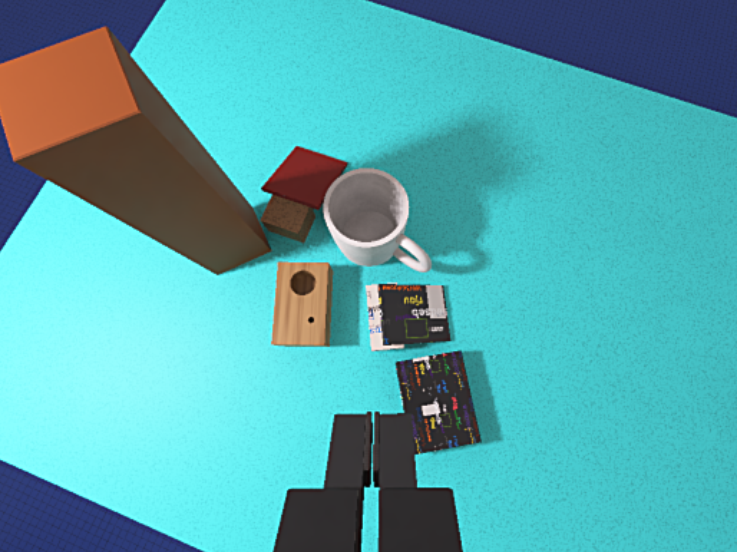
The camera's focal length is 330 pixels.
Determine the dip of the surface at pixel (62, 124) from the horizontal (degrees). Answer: 0°
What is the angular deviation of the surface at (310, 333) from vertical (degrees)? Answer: 90°
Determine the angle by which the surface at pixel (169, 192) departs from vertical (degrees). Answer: 0°
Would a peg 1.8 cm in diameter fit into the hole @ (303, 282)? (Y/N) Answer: Y
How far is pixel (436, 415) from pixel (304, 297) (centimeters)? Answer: 17.5 cm
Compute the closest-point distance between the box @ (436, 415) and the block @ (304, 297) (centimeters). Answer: 7.1 cm
